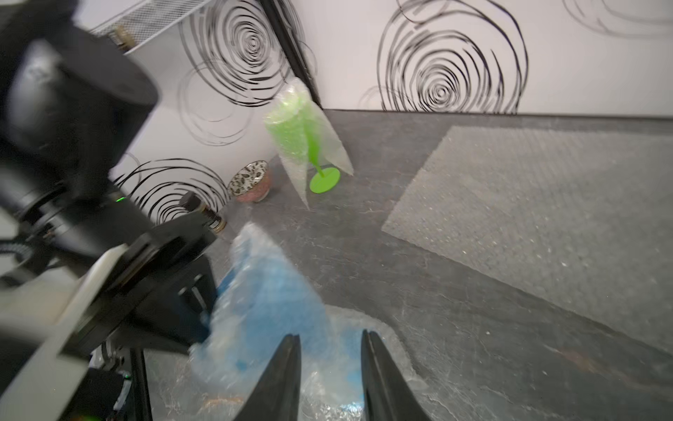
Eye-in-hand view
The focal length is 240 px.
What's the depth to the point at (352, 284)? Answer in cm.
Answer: 34.3
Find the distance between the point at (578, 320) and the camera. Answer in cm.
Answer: 22.1
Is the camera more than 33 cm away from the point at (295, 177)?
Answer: Yep.
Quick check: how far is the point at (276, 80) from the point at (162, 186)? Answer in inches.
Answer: 17.1
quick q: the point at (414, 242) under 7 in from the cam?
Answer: Nope.
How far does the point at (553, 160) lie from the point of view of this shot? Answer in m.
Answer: 0.330
